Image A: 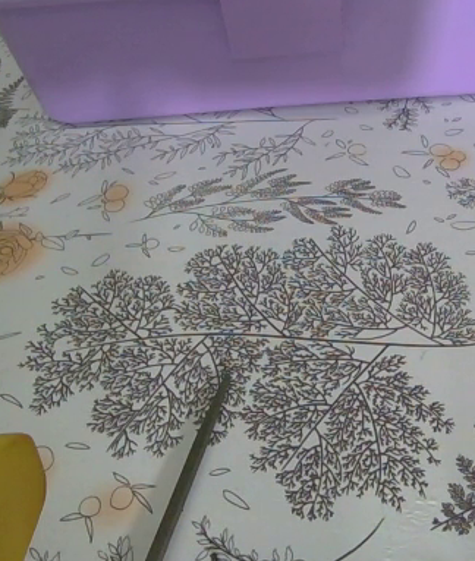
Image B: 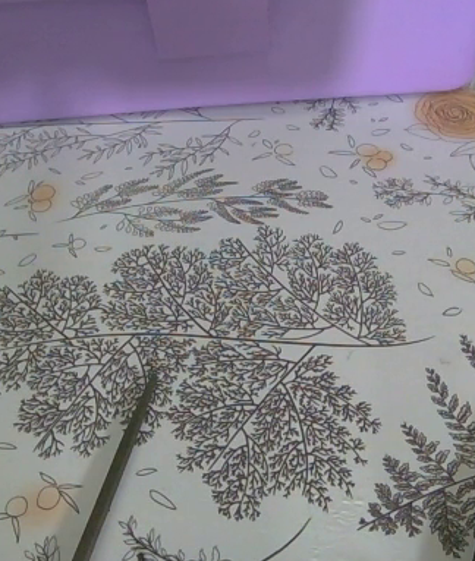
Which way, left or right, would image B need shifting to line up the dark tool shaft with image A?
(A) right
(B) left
A

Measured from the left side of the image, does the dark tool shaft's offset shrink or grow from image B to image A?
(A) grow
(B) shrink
A

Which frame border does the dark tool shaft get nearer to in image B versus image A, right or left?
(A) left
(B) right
A

